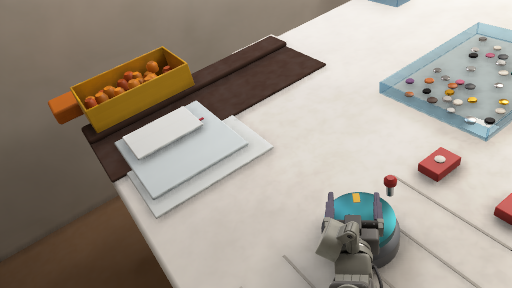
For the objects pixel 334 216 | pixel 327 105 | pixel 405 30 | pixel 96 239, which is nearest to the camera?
pixel 334 216

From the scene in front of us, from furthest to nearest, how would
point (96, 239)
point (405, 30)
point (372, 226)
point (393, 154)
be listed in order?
point (96, 239)
point (405, 30)
point (393, 154)
point (372, 226)

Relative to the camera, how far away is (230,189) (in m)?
1.10

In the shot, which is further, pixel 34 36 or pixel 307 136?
pixel 34 36

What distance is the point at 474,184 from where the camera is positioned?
95.5 cm

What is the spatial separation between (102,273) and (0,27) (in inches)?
45.54

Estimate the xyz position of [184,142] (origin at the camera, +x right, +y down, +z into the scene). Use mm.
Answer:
(-231, -5, 1276)

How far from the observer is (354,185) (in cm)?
102.6

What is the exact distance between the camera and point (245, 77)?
5.062 feet

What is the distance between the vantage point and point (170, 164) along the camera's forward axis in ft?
3.95

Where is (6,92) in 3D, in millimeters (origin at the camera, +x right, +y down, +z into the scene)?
(-1083, -223, 1717)

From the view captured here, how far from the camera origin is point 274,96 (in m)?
1.42

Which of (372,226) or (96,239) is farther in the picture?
(96,239)

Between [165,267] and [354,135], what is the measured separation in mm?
644

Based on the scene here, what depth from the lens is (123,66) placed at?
1.58 m

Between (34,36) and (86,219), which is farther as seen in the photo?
(86,219)

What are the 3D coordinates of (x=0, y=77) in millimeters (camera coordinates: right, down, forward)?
(-1084, -282, 1679)

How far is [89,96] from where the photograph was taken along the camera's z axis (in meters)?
1.52

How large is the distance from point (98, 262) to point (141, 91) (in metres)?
0.98

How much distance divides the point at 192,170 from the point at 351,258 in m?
0.59

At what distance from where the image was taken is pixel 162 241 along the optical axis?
3.302 ft

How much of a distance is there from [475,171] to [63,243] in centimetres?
194.2

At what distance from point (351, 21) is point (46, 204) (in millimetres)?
1764
